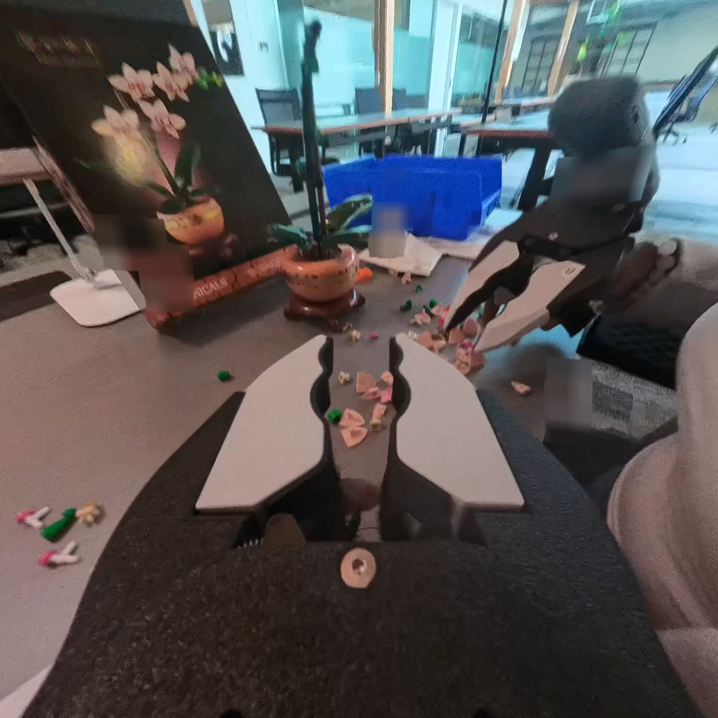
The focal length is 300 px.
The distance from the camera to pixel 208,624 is 4.4 centimetres.
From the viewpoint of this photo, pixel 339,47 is 443.0 centimetres away.
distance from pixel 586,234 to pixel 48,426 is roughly 43.6 centimetres
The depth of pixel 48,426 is 24.0 centimetres.
